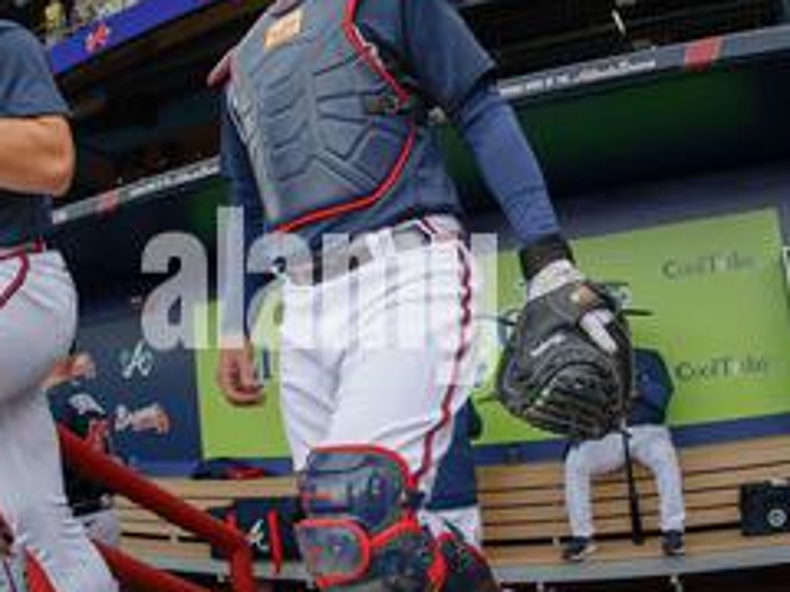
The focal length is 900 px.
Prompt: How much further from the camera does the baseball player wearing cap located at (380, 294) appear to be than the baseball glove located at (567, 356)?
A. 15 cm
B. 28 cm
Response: B

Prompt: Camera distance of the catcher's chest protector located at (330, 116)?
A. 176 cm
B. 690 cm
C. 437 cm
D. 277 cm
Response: A

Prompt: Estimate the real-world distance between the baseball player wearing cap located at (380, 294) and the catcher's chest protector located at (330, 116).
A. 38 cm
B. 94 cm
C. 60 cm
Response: A

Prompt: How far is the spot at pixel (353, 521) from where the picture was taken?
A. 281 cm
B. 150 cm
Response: B

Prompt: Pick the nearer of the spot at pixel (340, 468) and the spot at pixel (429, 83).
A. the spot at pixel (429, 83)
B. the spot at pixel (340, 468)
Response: B

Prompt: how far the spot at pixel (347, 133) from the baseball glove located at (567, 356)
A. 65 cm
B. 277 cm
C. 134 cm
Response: A

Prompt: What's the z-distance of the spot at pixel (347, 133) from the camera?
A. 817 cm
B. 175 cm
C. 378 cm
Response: B

